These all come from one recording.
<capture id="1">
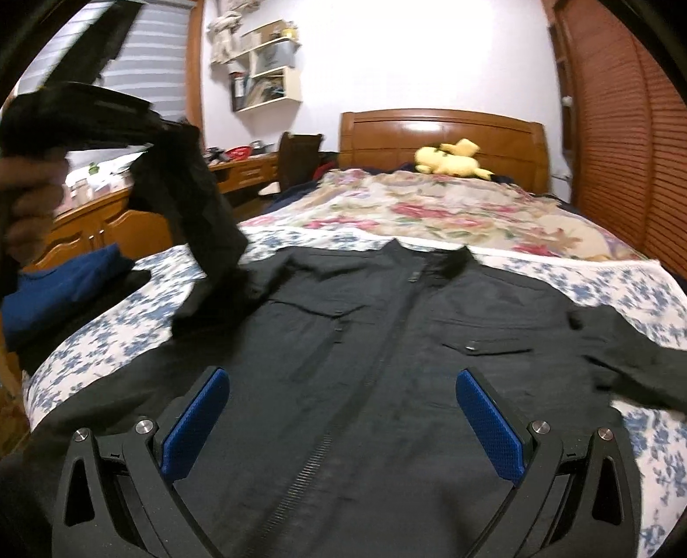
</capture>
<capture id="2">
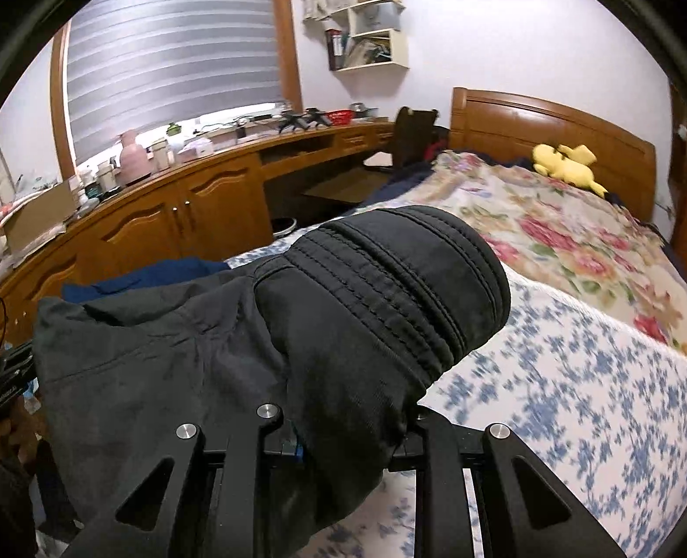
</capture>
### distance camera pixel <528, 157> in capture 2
Roughly 1114 mm

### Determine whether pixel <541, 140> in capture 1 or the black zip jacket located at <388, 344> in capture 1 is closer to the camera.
The black zip jacket located at <388, 344> in capture 1

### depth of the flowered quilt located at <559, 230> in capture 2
Roughly 668 mm

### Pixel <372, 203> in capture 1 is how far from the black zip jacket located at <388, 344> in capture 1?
Roughly 833 mm

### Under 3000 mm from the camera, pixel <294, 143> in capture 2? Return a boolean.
True

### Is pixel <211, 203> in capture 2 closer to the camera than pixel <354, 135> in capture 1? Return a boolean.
True

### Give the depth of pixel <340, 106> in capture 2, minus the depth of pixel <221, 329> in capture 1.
1397 mm

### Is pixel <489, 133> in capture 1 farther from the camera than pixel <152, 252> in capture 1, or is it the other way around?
Pixel <489, 133> in capture 1

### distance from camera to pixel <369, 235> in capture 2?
Roughly 95 mm

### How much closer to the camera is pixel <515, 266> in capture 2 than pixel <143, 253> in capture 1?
460 mm

